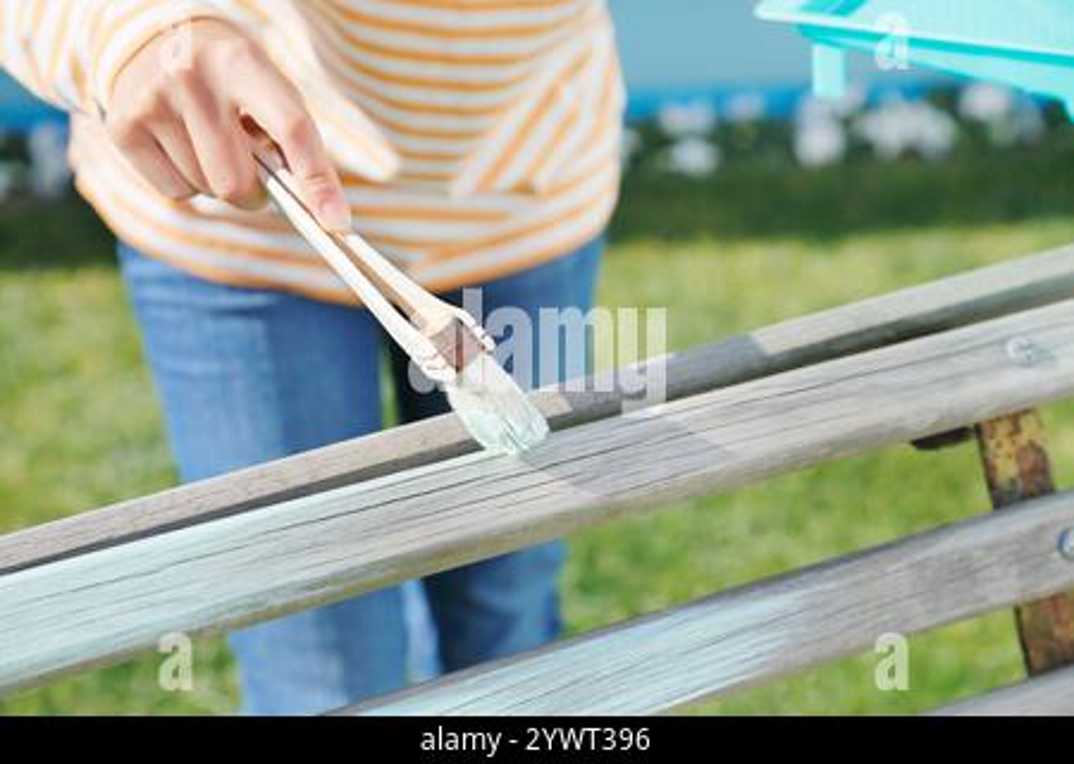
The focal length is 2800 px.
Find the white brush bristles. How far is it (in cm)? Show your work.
Pixel: (495, 407)
Opposite edges: (461, 371), (531, 447)
Size in pixels = √((531 − 461)² + (447 − 371)²) = 103 px
True size ≈ 4.5 cm
Depth = focal length × true size ÷ size in pixels = 2800 × 4.5 ÷ 103 = 122.3 cm
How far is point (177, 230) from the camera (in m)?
1.520
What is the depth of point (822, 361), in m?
1.385
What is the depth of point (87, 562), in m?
1.230
